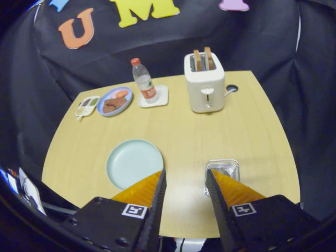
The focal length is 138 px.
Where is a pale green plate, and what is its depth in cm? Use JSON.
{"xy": [134, 162], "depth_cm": 39.8}
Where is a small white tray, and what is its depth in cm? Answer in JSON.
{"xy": [88, 107], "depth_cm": 61.1}
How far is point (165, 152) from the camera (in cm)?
41.9
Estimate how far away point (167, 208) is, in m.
0.28
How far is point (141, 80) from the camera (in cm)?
48.1
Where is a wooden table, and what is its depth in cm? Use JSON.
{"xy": [183, 127], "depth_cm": 48.0}
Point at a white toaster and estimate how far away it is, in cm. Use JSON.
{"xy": [204, 84], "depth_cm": 39.5}
